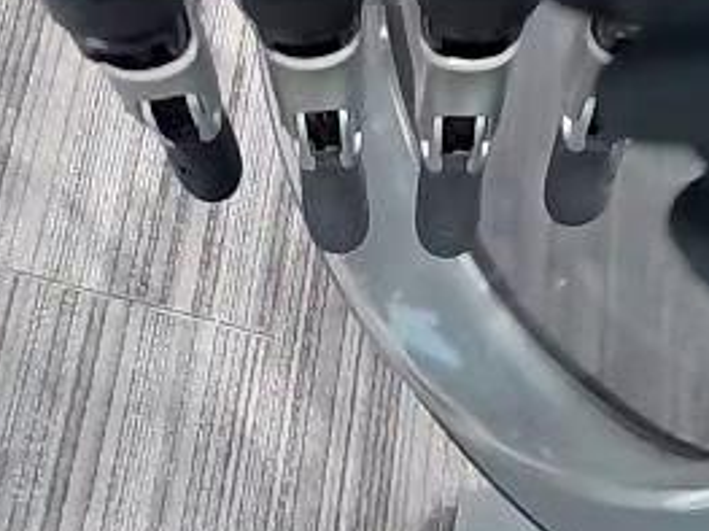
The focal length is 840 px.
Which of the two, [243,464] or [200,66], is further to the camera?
[243,464]

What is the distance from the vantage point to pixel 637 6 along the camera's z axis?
0.225ft

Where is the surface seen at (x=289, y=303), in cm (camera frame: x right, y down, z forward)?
(-4.5, 2.8, 60.2)

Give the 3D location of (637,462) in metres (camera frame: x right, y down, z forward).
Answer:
(0.082, 0.057, 0.236)

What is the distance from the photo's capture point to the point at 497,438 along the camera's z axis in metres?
0.261

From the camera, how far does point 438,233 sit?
0.184 m

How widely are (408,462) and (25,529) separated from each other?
25.6cm

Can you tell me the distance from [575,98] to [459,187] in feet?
0.101

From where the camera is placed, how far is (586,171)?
16.2cm

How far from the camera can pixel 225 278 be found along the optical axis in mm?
591

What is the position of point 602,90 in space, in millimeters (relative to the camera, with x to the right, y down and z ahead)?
(23, -16, 79)

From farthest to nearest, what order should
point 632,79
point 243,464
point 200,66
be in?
point 243,464 > point 200,66 > point 632,79

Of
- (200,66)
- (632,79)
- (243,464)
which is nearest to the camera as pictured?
(632,79)

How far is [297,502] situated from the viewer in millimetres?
568

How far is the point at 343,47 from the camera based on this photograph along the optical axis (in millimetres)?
134

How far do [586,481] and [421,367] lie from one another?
0.062 metres

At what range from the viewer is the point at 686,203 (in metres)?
0.078

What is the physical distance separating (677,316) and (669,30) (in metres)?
0.226

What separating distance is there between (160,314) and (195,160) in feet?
1.409

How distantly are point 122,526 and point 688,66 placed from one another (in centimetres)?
52.3

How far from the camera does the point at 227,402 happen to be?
0.569 m

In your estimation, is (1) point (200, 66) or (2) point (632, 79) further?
(1) point (200, 66)

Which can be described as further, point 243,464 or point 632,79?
point 243,464
